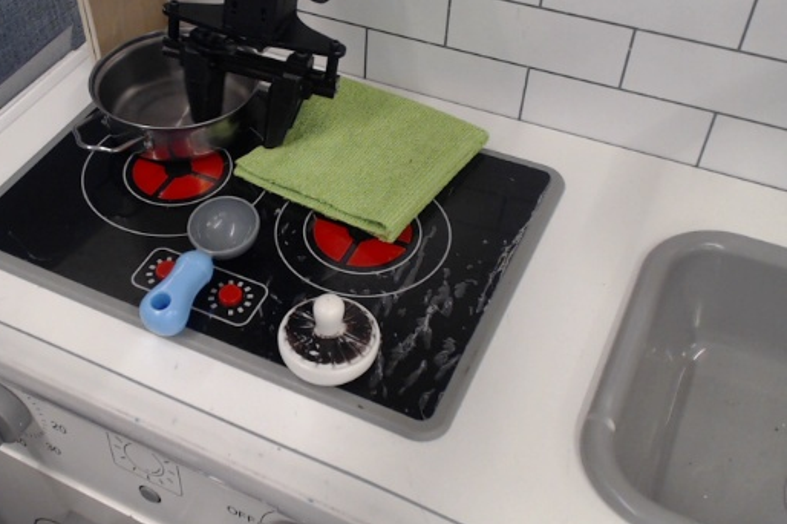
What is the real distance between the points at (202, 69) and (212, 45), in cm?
1.7
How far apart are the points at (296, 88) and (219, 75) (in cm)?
5.9
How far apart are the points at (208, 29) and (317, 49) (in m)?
0.067
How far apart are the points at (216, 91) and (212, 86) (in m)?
0.011
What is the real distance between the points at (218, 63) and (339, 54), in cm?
7.0
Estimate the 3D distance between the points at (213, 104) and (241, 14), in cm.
6.9
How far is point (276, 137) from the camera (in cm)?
52.1
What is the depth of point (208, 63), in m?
0.508
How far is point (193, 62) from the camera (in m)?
0.507
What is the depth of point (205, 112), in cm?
52.9
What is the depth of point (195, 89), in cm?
51.8
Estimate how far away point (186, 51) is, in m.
0.505
